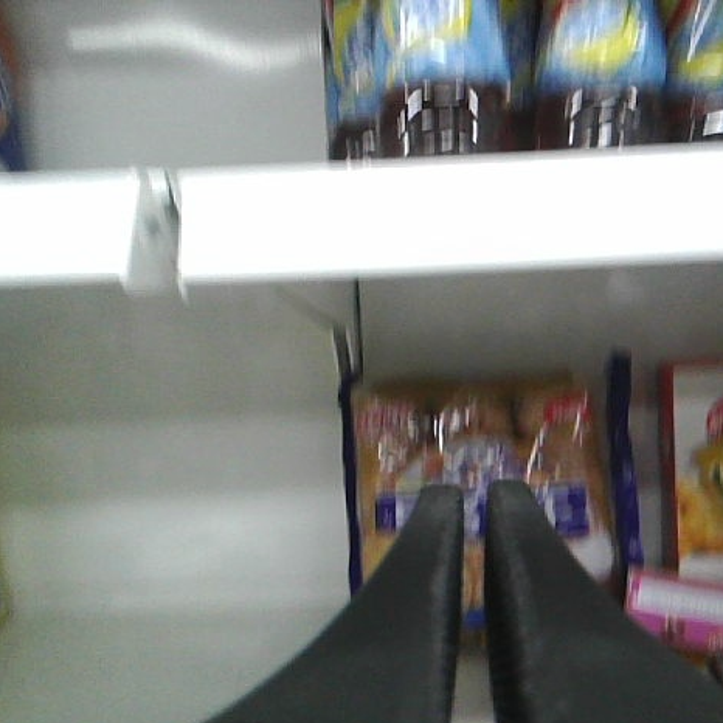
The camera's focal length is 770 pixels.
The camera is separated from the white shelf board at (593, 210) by 20.2 cm.
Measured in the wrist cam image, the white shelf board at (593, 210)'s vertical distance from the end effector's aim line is 3.2 cm up.
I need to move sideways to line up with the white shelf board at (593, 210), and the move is 3.4 cm to the right.
